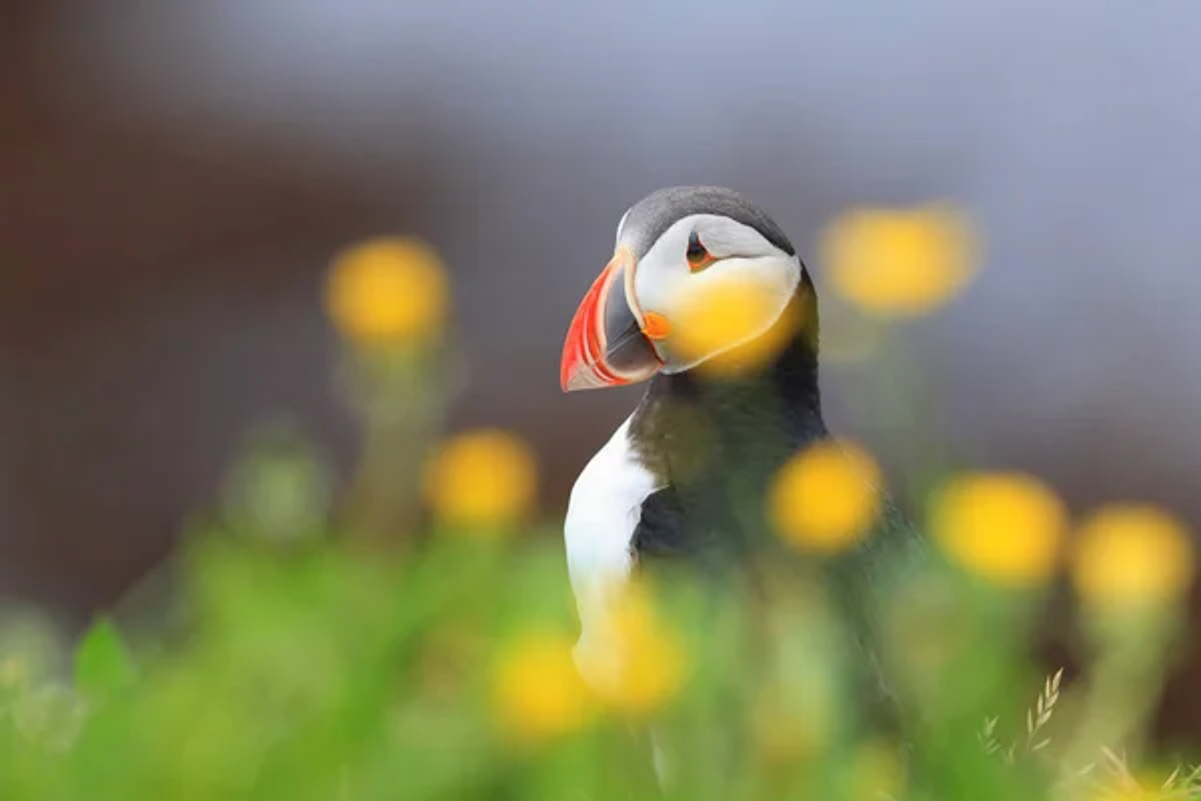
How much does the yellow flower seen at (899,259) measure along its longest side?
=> From one end to the other, the yellow flower seen at (899,259) is roughly 1.4 inches.
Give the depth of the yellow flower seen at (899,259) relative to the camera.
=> From the look of it, the yellow flower seen at (899,259) is 27.7 inches from the camera.
